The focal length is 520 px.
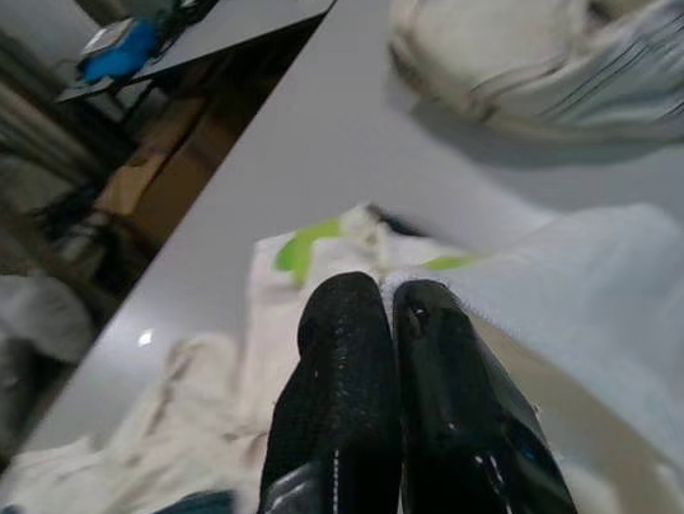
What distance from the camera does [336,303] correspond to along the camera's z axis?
0.083 metres

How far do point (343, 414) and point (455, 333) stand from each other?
0.065 feet

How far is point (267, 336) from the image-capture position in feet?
1.555

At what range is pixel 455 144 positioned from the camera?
0.491 metres

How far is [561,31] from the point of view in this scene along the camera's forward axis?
14.06 inches

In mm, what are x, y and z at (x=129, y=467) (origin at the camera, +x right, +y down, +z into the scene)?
(-191, 189, 460)

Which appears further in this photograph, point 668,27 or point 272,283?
point 272,283

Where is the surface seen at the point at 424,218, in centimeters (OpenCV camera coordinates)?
(7.2, -3.4, 46.1)

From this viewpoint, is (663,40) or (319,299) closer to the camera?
(319,299)

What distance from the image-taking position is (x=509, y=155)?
442mm

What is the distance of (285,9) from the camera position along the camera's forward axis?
0.971 m

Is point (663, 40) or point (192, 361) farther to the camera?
point (192, 361)

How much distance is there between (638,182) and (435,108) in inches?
9.28

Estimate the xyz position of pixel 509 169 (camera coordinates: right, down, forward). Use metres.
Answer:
(0.139, -0.072, 0.433)

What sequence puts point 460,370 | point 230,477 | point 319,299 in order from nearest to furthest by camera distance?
1. point 460,370
2. point 319,299
3. point 230,477

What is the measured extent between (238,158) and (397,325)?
70.5cm

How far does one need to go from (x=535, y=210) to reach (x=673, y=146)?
0.099 meters

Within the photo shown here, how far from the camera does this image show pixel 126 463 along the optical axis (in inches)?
18.42

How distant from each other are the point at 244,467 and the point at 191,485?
2.02 inches

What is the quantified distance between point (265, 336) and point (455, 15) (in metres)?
0.330

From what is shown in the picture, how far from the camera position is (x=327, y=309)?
0.082m

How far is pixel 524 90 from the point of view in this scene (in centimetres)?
36.5

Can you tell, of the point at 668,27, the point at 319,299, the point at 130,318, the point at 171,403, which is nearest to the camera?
the point at 319,299
